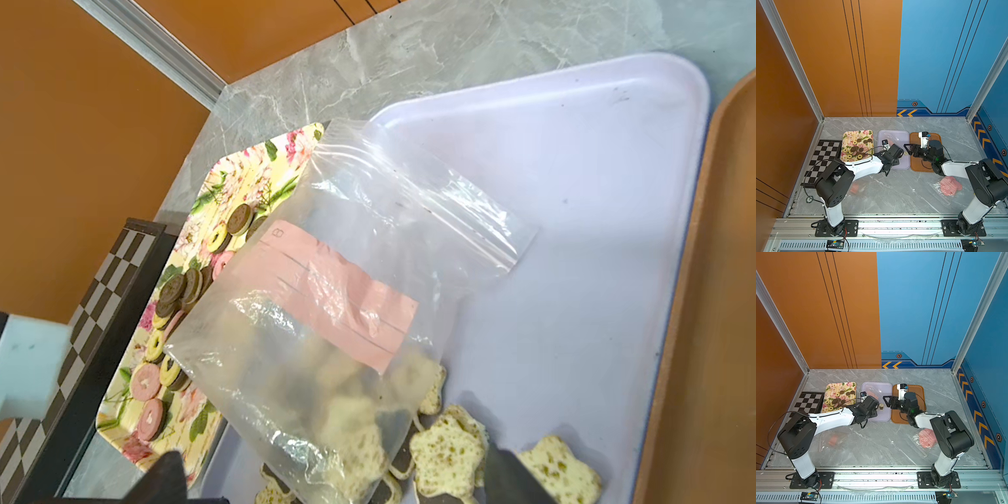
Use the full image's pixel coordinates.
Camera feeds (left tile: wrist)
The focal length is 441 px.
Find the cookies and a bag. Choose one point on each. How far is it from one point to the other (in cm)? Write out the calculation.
Cookies: pixel (448, 454), depth: about 18.2 cm
Bag: pixel (334, 315), depth: about 20.7 cm
Gap across the image: about 6.8 cm
Depth gap = 20.7 - 18.2 = 2.5 cm
Total distance = sqrt(gap across the image^2 + depth gap^2) = sqrt(6.8^2 + 2.5^2) = 7.2 cm
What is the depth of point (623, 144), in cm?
21.0
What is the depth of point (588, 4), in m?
0.271
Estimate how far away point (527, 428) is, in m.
0.181
